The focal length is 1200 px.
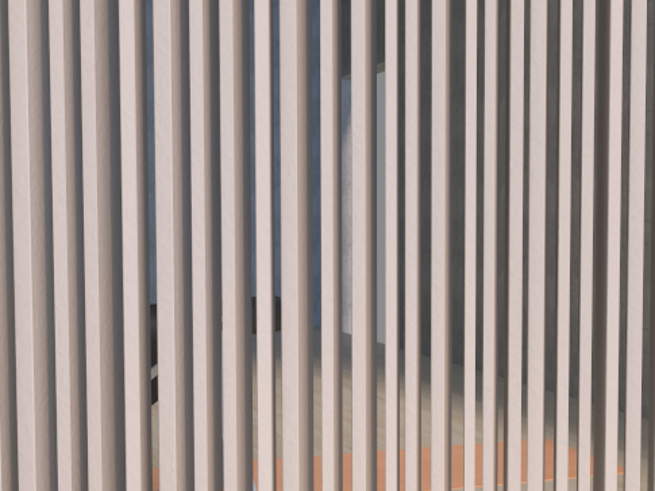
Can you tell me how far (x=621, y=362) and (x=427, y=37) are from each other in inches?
123

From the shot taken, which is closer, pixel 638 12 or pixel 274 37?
pixel 638 12

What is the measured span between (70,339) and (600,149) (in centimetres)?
58

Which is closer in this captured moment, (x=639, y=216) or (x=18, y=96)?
(x=18, y=96)

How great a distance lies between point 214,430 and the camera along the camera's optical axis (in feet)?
3.70

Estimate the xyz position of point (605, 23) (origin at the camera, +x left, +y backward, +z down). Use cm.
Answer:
(-29, -124, -23)

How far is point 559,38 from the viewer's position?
121 centimetres

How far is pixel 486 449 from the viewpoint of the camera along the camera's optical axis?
1188 mm

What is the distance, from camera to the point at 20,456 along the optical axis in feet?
3.47

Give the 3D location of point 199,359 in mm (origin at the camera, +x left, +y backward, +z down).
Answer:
(115, -1098, 104)

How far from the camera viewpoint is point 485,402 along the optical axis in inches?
46.7

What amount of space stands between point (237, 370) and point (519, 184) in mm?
335

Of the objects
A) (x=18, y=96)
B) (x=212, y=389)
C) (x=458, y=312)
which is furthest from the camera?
(x=458, y=312)

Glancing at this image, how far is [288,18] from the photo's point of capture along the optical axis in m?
1.12

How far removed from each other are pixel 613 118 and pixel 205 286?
45 centimetres

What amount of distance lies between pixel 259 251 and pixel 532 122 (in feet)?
1.02

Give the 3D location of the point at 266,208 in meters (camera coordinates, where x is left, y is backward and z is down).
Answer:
(0.05, -1.11, -0.03)

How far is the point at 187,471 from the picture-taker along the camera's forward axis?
1120mm

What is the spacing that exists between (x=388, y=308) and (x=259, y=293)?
13 cm

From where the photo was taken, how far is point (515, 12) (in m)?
1.19

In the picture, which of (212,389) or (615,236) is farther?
(615,236)

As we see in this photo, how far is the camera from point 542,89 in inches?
47.0

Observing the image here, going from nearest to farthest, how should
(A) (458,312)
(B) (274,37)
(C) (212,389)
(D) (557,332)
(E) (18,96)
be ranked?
1. (E) (18,96)
2. (C) (212,389)
3. (D) (557,332)
4. (A) (458,312)
5. (B) (274,37)
